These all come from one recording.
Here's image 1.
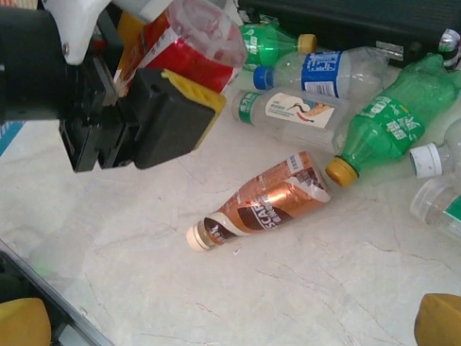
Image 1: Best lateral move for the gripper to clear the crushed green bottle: left.
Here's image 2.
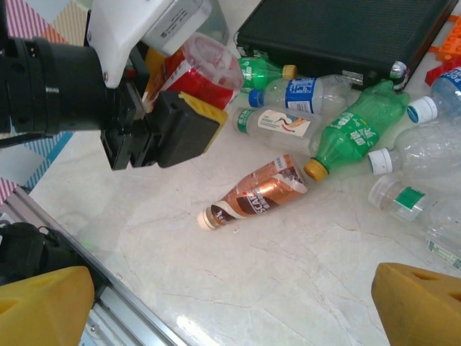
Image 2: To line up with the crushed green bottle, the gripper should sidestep right.
